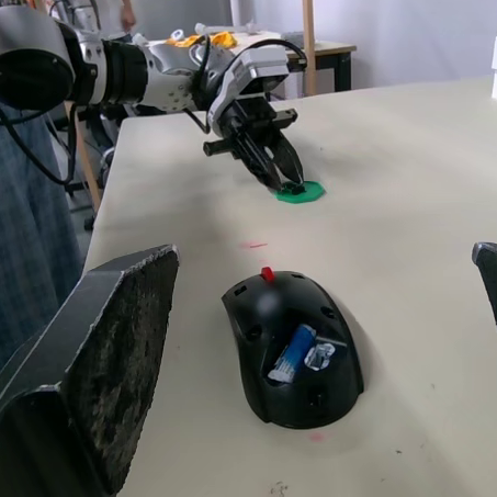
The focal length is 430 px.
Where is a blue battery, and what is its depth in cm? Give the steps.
Pixel: (291, 359)
Endpoints: (278, 381), (311, 328)
Apparent size = √((311 - 278)² + (381 - 328)²) = 62 px
Real size ≈ 3.1 cm
Depth = focal length · real size / apparent size = 430 · 3.1 / 62 = 21.5 cm
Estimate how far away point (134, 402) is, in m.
0.073
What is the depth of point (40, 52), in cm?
33.8
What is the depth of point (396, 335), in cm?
24.6
